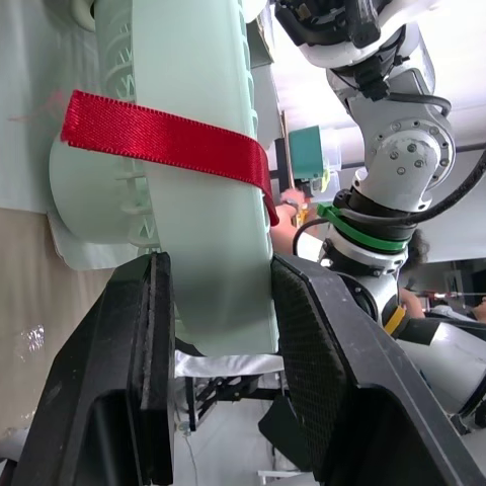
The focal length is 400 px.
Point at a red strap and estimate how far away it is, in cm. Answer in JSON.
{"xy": [100, 124], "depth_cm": 7.9}
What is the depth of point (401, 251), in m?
0.317
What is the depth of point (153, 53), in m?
0.089
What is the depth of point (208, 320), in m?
0.104
